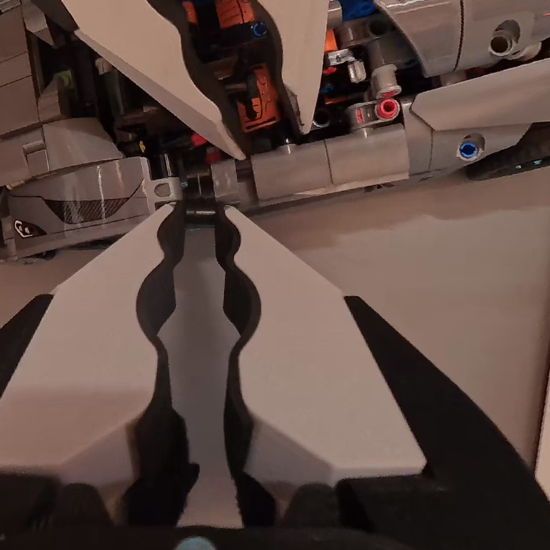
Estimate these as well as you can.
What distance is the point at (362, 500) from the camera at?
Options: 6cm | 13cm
6cm
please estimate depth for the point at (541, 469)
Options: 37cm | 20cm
20cm
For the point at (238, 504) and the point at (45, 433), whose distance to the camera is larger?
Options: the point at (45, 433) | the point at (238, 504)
the point at (238, 504)
